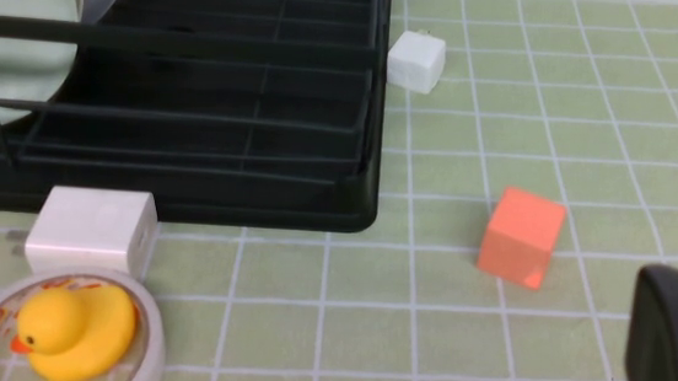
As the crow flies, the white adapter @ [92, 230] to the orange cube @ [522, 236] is 235 mm.
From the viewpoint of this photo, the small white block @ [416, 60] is 549 mm away.
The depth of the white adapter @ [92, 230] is 406 mm.
